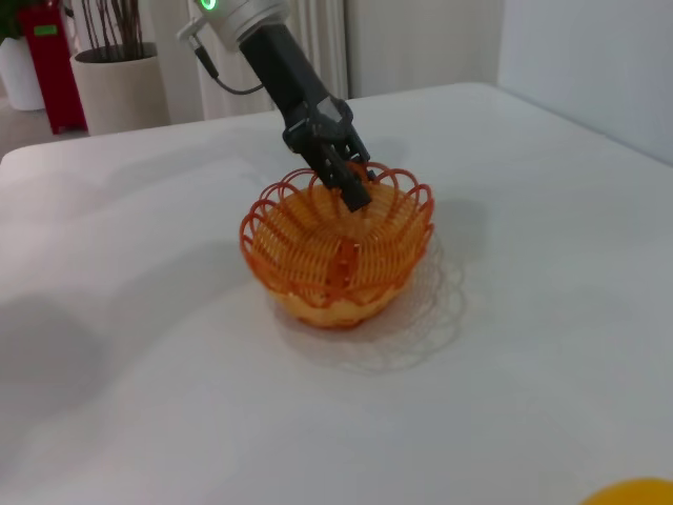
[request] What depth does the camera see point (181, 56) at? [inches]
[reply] ~71.4 in
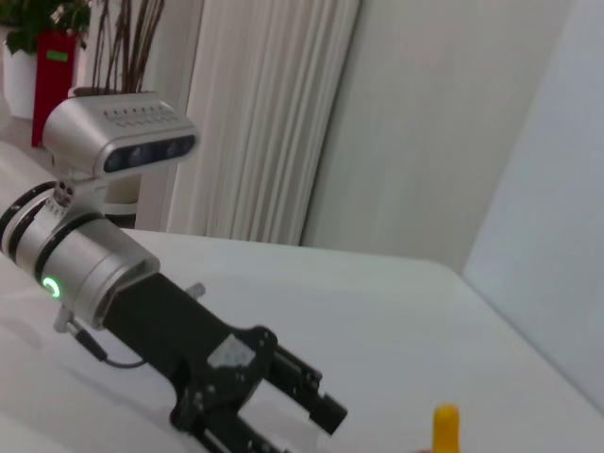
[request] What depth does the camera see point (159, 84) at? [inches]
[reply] ~70.0 in
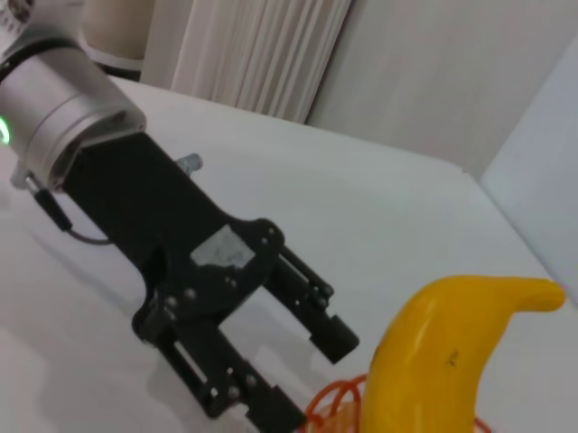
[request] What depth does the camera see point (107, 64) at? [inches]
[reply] ~67.8 in
